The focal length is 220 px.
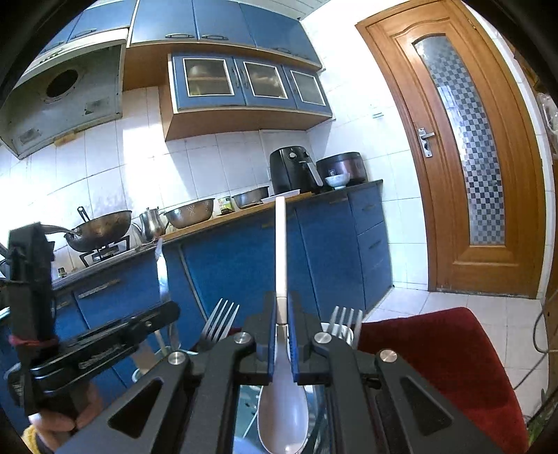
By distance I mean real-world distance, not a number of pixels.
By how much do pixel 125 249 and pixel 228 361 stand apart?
883 millimetres

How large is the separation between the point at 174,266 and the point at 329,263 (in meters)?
0.68

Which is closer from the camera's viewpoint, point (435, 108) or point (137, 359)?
point (137, 359)

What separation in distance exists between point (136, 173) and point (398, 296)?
1.80 meters

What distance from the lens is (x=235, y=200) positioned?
1.10 m

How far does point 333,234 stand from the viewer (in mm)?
998

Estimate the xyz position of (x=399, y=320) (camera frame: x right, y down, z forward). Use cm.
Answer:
(21.8, 14.0, 32.7)

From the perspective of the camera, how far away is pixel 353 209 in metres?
1.11

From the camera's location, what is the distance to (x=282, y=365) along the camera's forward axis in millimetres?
101

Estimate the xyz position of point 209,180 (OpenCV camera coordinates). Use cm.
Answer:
(-40.2, -35.9, 115.0)

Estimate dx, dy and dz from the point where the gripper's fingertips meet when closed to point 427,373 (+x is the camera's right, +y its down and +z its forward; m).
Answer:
(0.195, 0.137, 0.065)

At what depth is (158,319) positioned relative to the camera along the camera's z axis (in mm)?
153

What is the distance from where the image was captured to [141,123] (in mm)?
878

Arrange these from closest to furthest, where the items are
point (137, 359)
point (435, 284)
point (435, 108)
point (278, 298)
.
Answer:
point (278, 298) < point (137, 359) < point (435, 108) < point (435, 284)

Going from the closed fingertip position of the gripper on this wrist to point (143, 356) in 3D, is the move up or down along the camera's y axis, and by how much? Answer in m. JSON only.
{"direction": "down", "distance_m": 0.077}

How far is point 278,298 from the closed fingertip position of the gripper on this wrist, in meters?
0.01

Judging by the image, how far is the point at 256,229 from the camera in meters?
0.75

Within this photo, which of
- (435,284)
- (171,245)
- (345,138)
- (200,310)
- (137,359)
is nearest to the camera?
(137,359)

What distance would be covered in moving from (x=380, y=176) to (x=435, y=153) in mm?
428

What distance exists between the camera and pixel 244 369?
2.69 inches

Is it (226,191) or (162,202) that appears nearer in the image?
(162,202)

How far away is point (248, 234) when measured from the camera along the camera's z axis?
2.396 ft

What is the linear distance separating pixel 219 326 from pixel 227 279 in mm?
527

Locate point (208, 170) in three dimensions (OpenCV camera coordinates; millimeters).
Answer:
(-415, -420, 1142)

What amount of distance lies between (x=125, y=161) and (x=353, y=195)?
49.44 inches

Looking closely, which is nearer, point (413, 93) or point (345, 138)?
point (413, 93)

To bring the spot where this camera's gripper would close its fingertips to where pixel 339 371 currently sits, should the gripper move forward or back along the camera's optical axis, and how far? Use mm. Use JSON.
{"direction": "back", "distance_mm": 68}
